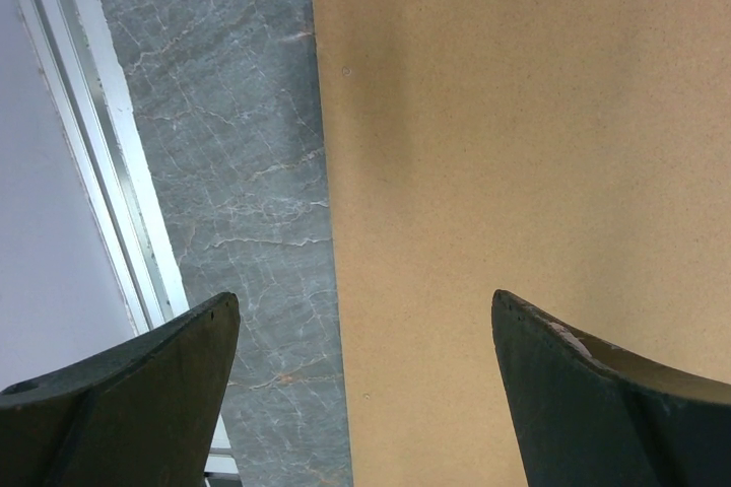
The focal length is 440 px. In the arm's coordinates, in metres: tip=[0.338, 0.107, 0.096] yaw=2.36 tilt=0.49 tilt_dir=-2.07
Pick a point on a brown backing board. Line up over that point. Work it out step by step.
Brown backing board: pixel (559, 132)
Where the gripper would land: (386, 216)
Error right in the picture ≈ 0.077 m
Error up in the picture ≈ 0.044 m
Picture right, in the arm's axes = (cos(yaw), sin(yaw)) = (cos(2.36), sin(2.36)) = (-0.710, 0.704)
Picture up, in the arm's axes = (-sin(yaw), cos(yaw)) = (-0.704, -0.710)
Move = error right * picture right + error up * picture up = 0.077 * (-0.710, 0.704) + 0.044 * (-0.704, -0.710) = (-0.086, 0.023) m
Goal = tip + move = (0.338, 0.107) + (-0.086, 0.023) = (0.252, 0.130) m
Length of the move = sqrt((-0.086)^2 + 0.023^2) = 0.089 m
Lined up already (within 0.02 m)? 0.089 >= 0.02, so no
